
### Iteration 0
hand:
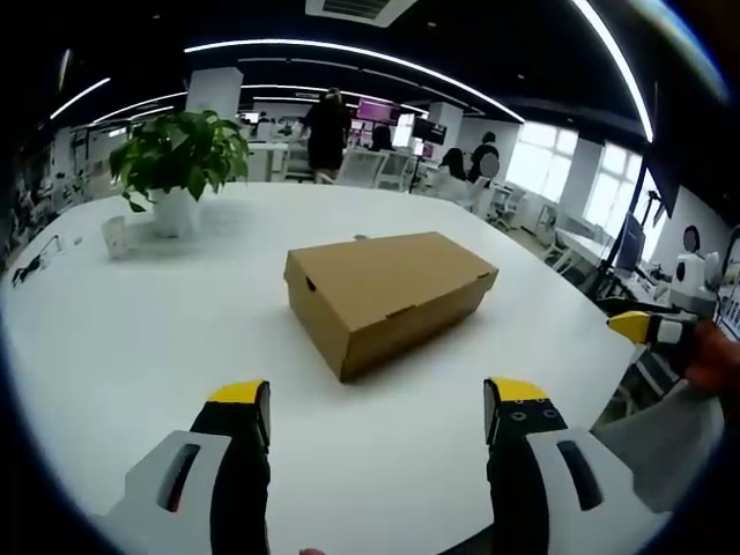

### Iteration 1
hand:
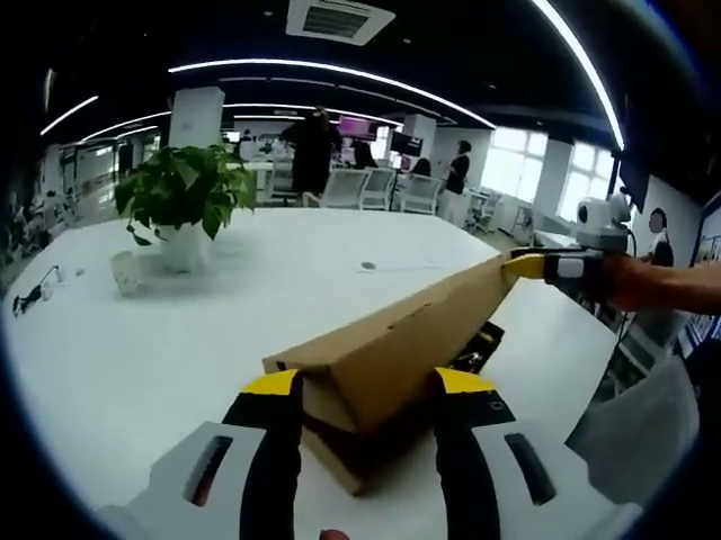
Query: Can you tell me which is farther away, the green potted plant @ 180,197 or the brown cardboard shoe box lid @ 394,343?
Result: green potted plant
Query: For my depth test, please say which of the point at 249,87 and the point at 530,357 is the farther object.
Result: point at 249,87
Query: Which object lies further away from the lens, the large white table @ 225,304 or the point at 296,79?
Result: point at 296,79
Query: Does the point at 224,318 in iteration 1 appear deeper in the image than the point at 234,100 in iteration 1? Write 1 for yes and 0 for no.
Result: 0
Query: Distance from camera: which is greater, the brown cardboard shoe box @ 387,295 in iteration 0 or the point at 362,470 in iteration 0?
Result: brown cardboard shoe box @ 387,295 in iteration 0
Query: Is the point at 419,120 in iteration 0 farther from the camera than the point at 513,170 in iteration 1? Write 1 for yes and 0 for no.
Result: 0
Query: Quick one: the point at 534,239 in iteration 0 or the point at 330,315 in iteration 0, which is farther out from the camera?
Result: point at 534,239 in iteration 0
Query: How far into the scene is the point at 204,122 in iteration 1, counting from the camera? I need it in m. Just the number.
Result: 3.50
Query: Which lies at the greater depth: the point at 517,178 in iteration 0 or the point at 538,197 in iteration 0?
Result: point at 517,178 in iteration 0
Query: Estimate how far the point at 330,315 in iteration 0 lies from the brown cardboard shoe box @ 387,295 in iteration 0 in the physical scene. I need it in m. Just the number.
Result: 0.07
